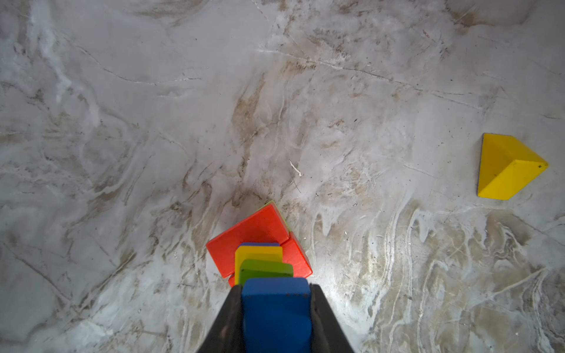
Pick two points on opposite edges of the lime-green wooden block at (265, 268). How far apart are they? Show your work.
Actual span ≈ 3.0 cm
Opposite edges: (239, 273), (290, 264)
Apparent span = sqrt((290 - 239)^2 + (273 - 264)^2) = 52 px
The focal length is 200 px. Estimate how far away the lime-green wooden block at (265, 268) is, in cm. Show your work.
Depth = focal length * actual span / apparent span = 200 * 3.0 / 52 = 11.5 cm
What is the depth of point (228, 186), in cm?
19.9
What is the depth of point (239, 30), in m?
0.201
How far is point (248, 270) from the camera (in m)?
0.111
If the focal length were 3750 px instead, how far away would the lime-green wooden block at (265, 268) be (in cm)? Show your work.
Depth = focal length * actual span / apparent span = 3750 * 3.0 / 52 = 216.3 cm
